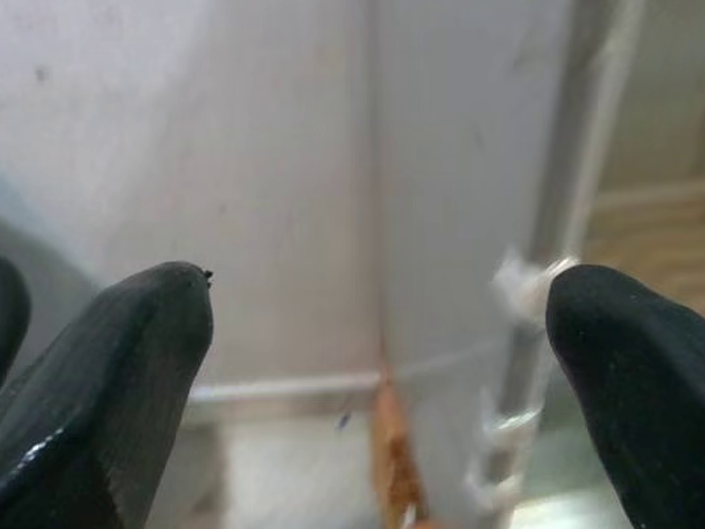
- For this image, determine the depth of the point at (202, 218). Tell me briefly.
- Somewhere near 743 millimetres.
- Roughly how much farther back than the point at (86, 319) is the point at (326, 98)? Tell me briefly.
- 581 millimetres farther.
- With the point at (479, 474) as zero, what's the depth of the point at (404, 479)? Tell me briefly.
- It's 358 millimetres deeper.
